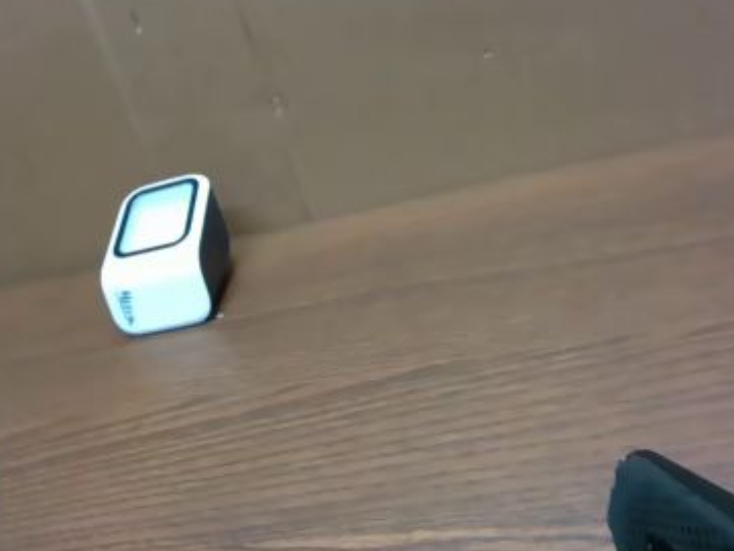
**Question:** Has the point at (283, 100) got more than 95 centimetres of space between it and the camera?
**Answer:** no

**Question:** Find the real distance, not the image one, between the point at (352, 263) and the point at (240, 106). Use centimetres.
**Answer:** about 18.6 centimetres

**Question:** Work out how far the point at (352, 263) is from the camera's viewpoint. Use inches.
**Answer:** about 21.8 inches

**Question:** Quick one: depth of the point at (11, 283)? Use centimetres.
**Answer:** about 73.4 centimetres

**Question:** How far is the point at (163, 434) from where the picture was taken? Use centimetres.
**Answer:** about 42.2 centimetres

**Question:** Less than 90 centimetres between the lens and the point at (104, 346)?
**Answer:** yes

